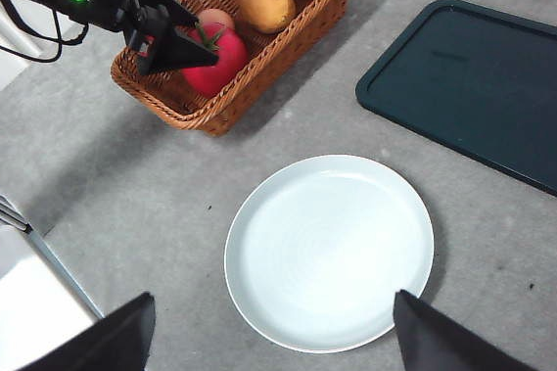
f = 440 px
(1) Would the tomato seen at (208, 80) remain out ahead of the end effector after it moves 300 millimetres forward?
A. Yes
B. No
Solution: A
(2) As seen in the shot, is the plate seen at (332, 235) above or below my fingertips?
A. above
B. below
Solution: A
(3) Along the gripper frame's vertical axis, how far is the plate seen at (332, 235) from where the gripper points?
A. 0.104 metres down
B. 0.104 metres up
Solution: A
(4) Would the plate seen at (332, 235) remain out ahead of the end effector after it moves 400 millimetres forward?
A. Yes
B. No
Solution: B
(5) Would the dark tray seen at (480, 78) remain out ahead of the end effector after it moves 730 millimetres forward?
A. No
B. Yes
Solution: A
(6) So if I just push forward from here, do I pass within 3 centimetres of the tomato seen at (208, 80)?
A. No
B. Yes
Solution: A
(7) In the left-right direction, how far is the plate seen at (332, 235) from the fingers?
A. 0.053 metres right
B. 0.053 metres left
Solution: A
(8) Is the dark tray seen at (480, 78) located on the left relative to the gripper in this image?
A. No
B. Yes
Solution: A
